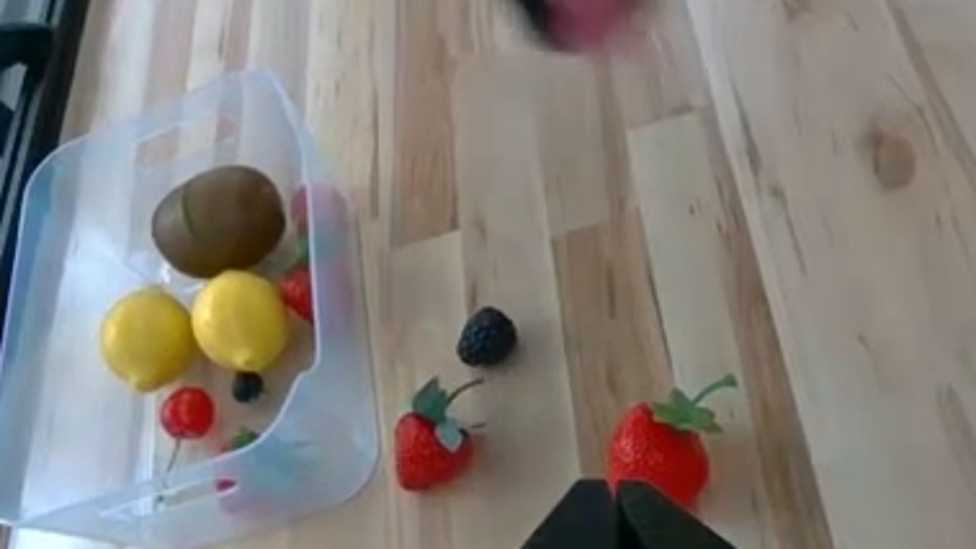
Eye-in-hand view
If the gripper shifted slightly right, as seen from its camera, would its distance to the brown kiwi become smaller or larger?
Larger
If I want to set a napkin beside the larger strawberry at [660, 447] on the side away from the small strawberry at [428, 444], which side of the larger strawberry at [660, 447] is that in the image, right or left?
Right
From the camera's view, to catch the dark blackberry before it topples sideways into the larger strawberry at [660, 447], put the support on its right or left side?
Right
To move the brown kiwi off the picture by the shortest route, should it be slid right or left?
Left
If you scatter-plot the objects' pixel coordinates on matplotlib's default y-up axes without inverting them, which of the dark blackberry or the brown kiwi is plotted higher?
The dark blackberry
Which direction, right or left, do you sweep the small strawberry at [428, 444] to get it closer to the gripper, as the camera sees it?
Right
